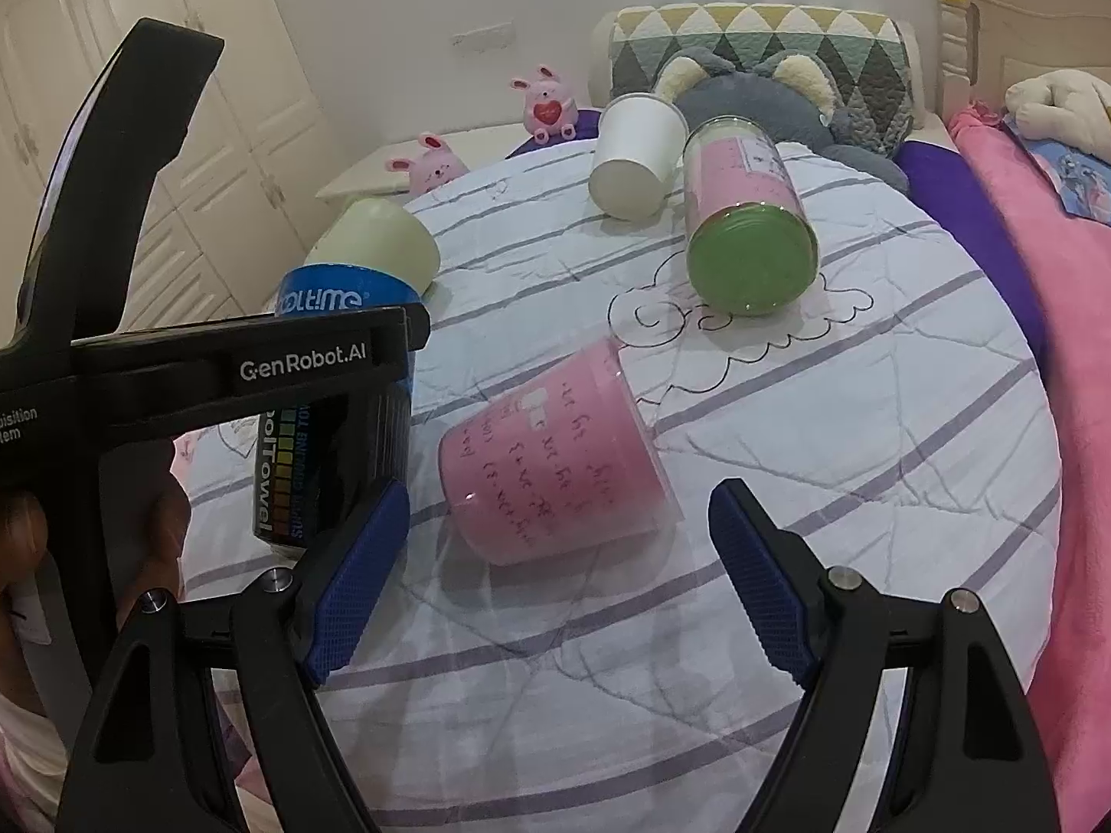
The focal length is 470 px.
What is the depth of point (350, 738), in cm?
12.1
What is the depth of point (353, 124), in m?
1.668
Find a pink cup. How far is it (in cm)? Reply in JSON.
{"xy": [557, 458], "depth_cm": 13.5}
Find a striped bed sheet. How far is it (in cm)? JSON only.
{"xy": [834, 450], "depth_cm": 16.2}
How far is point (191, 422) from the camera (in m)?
0.068
